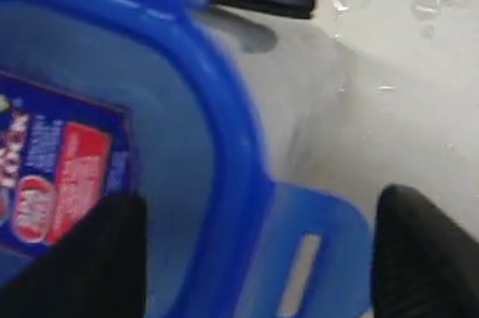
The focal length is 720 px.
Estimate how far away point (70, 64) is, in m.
0.146
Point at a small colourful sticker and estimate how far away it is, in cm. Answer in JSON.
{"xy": [40, 152], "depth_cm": 15.1}
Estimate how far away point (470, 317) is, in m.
0.077
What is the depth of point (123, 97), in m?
0.144
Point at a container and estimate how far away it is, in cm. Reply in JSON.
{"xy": [59, 75], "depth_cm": 14.9}
